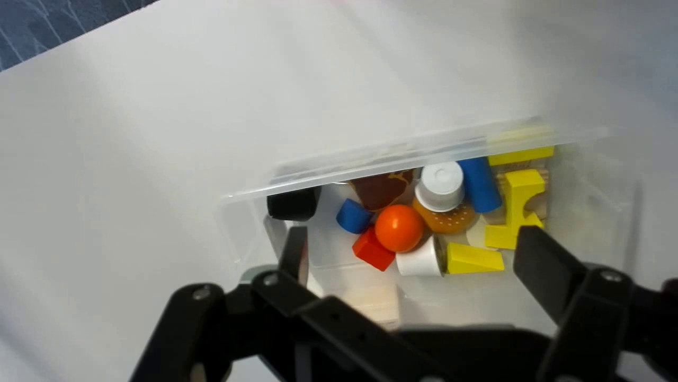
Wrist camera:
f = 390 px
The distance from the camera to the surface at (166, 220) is 19.0 inches.
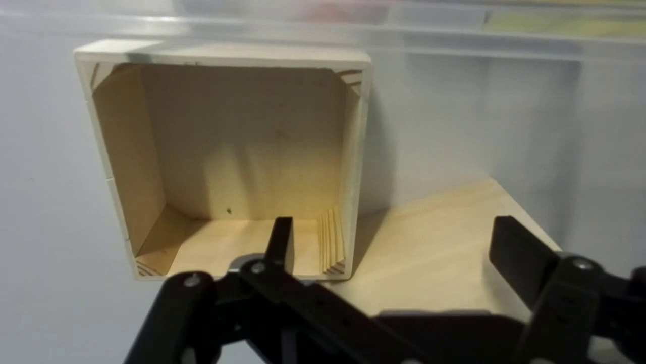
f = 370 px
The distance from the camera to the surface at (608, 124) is 9.8 inches.
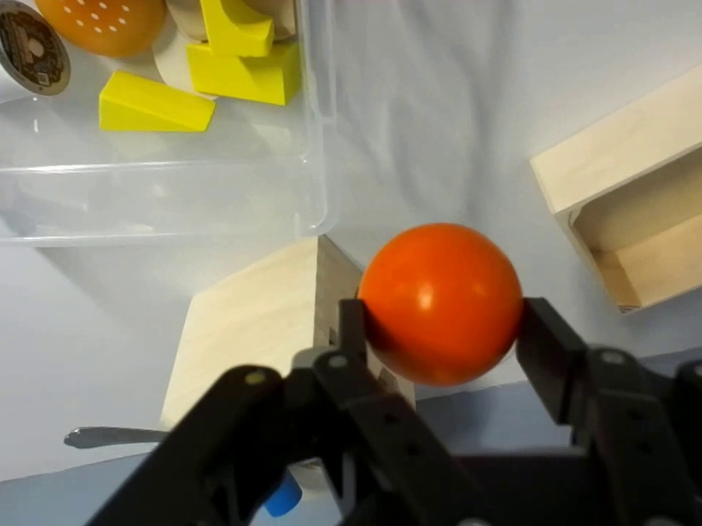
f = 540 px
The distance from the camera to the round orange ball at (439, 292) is 5.9 inches.
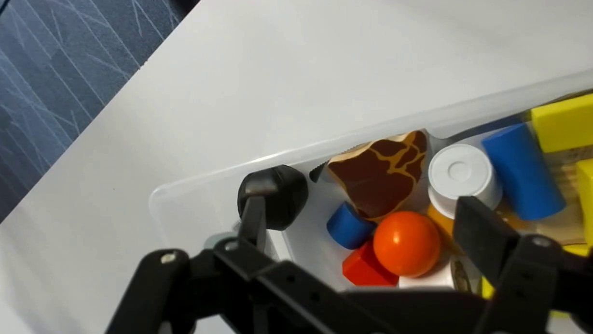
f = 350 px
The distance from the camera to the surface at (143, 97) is 14.2 inches.
